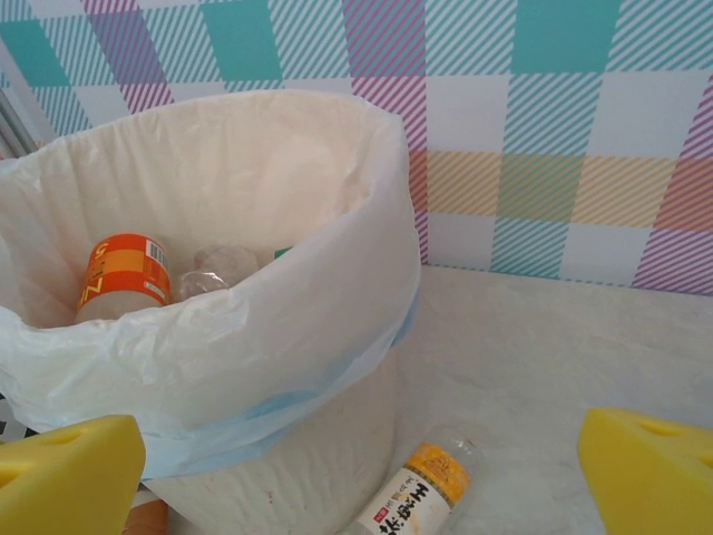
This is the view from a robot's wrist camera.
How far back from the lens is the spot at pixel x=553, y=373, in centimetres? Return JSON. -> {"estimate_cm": 46.1}
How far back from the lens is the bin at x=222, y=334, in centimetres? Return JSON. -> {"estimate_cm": 16.0}
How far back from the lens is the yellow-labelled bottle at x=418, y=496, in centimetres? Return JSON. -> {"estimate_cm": 32.8}
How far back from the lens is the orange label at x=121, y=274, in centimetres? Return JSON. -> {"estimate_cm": 29.3}
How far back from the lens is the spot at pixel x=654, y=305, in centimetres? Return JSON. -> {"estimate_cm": 51.6}
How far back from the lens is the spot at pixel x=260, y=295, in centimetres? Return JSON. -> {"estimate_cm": 16.4}
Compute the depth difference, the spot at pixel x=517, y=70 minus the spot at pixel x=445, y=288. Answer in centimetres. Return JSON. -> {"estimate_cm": -13.5}
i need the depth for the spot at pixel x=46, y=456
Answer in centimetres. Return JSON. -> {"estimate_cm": 7.1}
